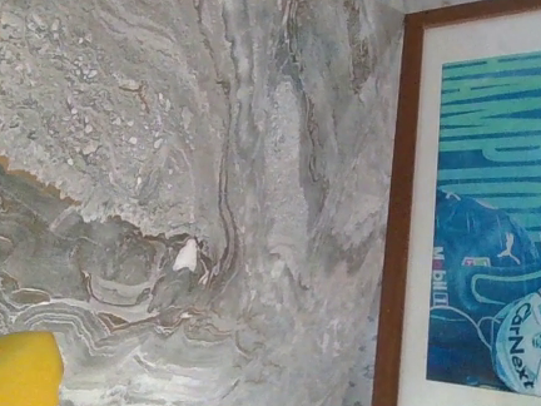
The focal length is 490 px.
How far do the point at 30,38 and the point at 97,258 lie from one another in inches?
3.54

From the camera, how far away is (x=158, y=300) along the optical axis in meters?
0.250

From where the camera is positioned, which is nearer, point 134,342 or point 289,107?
point 134,342

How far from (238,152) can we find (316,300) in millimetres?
265

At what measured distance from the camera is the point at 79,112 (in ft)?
0.570

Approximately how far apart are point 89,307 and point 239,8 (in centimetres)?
15.6

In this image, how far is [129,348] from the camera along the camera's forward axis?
0.788 ft

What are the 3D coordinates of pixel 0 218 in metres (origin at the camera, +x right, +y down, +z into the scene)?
(-0.085, 0.005, 0.159)

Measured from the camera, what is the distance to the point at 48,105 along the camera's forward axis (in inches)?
6.36

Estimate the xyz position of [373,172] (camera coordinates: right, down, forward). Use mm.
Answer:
(123, -37, 579)

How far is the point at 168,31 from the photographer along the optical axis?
202mm

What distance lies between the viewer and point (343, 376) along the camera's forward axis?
0.731m

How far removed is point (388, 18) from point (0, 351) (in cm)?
46.7

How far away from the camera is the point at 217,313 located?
0.312 m

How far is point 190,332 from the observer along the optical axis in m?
0.289

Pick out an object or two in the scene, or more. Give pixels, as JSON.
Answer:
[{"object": "cream mat", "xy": [421, 224]}]

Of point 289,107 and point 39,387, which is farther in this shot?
point 289,107

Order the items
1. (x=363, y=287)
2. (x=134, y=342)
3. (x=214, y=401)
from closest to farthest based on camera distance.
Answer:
(x=134, y=342) → (x=214, y=401) → (x=363, y=287)
